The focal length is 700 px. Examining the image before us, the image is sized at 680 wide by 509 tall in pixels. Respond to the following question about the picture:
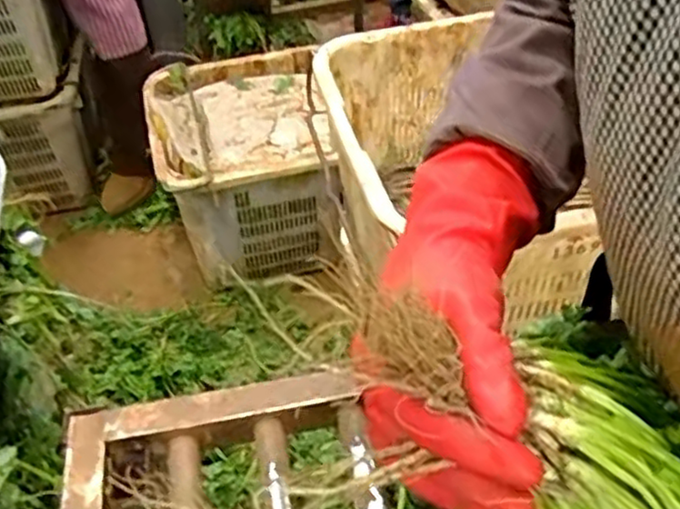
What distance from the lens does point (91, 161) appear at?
6.615ft

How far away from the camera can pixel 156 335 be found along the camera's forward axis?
1.596 m

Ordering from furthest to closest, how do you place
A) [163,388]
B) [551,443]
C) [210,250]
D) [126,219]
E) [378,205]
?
[126,219], [210,250], [163,388], [378,205], [551,443]

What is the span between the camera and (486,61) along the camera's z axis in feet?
1.303

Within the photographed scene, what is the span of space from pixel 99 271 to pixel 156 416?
4.581ft

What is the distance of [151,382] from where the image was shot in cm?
144.5

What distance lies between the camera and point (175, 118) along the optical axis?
5.429ft

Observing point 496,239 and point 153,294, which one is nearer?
point 496,239

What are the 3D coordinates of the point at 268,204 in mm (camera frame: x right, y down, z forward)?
(-156, -108, 1536)

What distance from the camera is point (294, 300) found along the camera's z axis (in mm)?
1671

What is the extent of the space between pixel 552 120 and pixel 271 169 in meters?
1.147

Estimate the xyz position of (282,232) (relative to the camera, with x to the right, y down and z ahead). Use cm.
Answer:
(-13.2, -5.1, 160.2)

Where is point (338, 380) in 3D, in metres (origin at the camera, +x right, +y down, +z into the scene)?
(-0.001, 0.089, 0.494)

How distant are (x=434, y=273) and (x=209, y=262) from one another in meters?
1.377

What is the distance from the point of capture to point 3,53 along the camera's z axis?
5.633ft

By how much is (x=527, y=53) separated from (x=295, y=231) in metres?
1.246

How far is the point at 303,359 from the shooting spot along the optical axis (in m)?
1.551

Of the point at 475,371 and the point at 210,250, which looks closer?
the point at 475,371

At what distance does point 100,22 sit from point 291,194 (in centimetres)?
89.5

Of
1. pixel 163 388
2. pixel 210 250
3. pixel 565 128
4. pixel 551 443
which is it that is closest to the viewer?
pixel 551 443

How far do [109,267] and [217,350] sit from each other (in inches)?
17.28

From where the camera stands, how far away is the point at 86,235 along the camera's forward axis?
6.392ft

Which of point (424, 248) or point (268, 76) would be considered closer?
point (424, 248)
